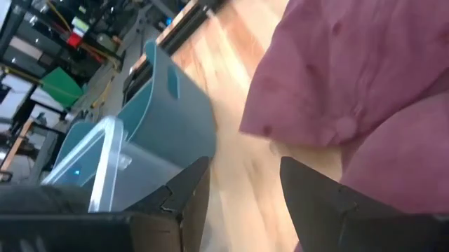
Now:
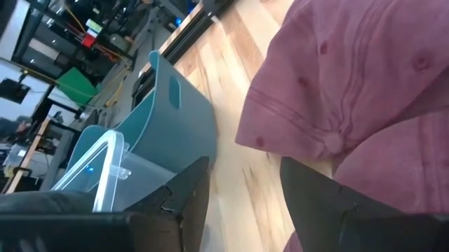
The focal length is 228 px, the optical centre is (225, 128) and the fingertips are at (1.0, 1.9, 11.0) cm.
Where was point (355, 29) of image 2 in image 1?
[373, 6]
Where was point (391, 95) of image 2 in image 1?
[413, 72]
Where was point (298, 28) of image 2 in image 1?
[305, 11]
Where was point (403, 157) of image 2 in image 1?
[431, 136]
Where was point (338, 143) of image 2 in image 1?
[352, 127]
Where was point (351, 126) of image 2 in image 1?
[365, 109]
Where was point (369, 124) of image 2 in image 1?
[387, 105]
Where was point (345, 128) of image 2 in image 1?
[360, 111]
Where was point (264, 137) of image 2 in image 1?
[271, 125]
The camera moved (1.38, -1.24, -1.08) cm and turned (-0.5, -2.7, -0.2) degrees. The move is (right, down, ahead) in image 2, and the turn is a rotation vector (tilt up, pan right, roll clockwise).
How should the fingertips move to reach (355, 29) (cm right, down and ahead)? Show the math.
Same point in image 1: (373, 6)
Lens distortion: small
Corrected for the turn = (373, 6) rotated by (0.5, 2.7, 0.2) degrees = (390, 0)
Disparity in x = 390 - 355 = 35 px
Pixels from centre = 390 - 225 = 165 px
Depth = (focal length × move right - pixels from centre × move ahead) / disparity = (228 × 1.38 - 165 × (-1.08)) / 35 = (314.64 - (-178.2)) / 35 = 492.84 / 35 = 14.1 cm
Right of the camera = (x - centre x) × depth / focal length = (355 - 225) × 14.1 / 228 = 8.0 cm
Down from the camera = (y - centre y) × depth / focal length = (29 - 128) × 14.1 / 228 = -6.1 cm
Offset = (right, down, depth) - fingertips = (8.0, -6.1, 14.1) - (1.0, 1.9, 11.0) = (7.0, -8.0, 3.1) cm
Would the fingertips close on that exact spot? no
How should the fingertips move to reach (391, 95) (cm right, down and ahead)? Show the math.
Same point in image 1: (413, 72)
Lens distortion: small
Corrected for the turn = (413, 72) rotated by (0.5, 2.7, 0.2) degrees = (432, 68)
Disparity in x = 432 - 391 = 41 px
Pixels from centre = 432 - 225 = 207 px
Depth = (focal length × move right - pixels from centre × move ahead) / disparity = (228 × 1.38 - 207 × (-1.08)) / 41 = (314.64 - (-223.56)) / 41 = 538.2 / 41 = 13.1 cm
Right of the camera = (x - centre x) × depth / focal length = (391 - 225) × 13.1 / 228 = 9.5 cm
Down from the camera = (y - centre y) × depth / focal length = (95 - 128) × 13.1 / 228 = -1.9 cm
Offset = (right, down, depth) - fingertips = (9.5, -1.9, 13.1) - (1.0, 1.9, 11.0) = (8.5, -3.8, 2.1) cm
Would the fingertips close on that exact spot? no
